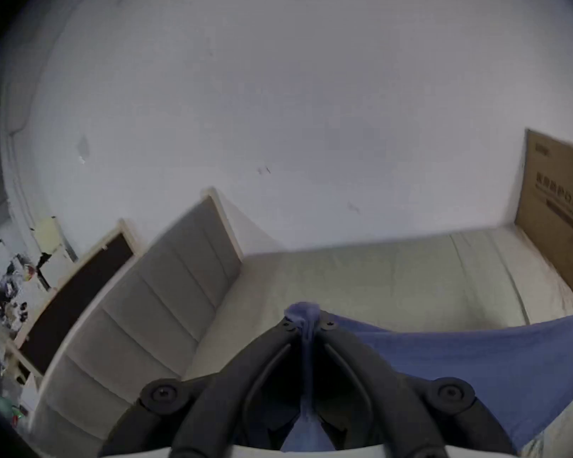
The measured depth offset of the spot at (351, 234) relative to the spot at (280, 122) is eighteen centimetres.
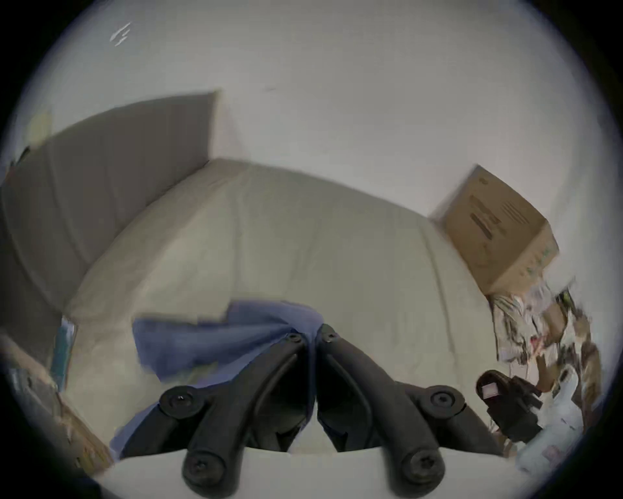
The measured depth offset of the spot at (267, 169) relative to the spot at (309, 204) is seventeen centimetres.
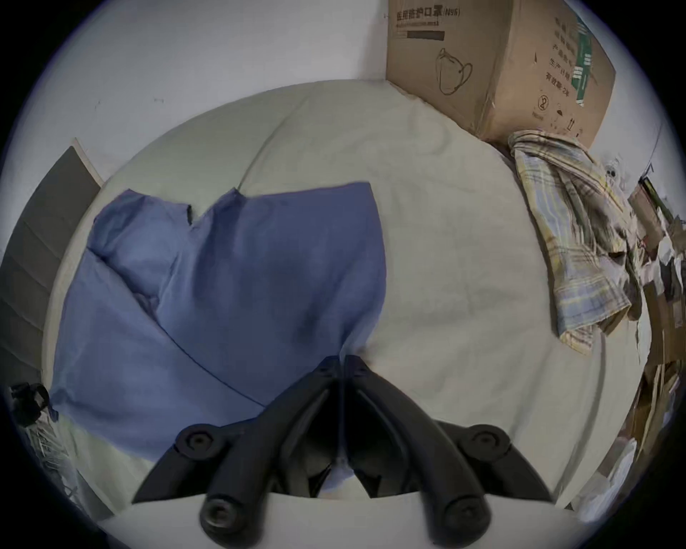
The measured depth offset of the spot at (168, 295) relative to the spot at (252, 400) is three centimetres.
